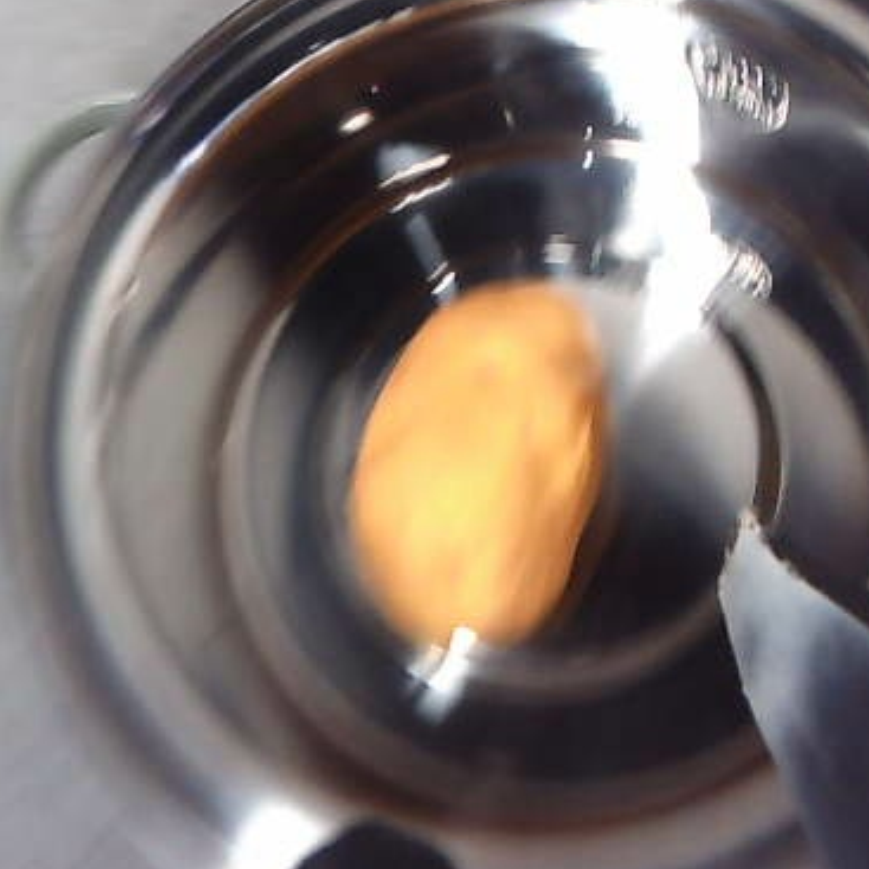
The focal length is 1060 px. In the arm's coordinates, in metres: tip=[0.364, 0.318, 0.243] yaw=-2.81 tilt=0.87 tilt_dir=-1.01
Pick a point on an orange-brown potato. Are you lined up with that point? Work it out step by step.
Orange-brown potato: pixel (479, 467)
Going straight down, the gripper lands at: (507, 720)
Offset right in the picture: about 0.001 m
Offset up in the picture: about 0.050 m
Picture right, in the arm's axes = (cos(yaw), sin(yaw)) = (cos(-2.81), sin(-2.81)) = (-0.946, -0.326)
Picture up, in the arm's axes = (-sin(yaw), cos(yaw)) = (0.326, -0.946)
Move = offset right * picture right + offset up * picture up = 0.001 * (-0.946, -0.326) + 0.050 * (0.326, -0.946) = (0.015, -0.048) m
New position = tip + move = (0.364, 0.318) + (0.015, -0.048) = (0.379, 0.270) m
Distance to move = sqrt(0.015^2 + (-0.048)^2) = 0.050 m
Lined up (within 0.02 m)? 0.050 >= 0.02, so no
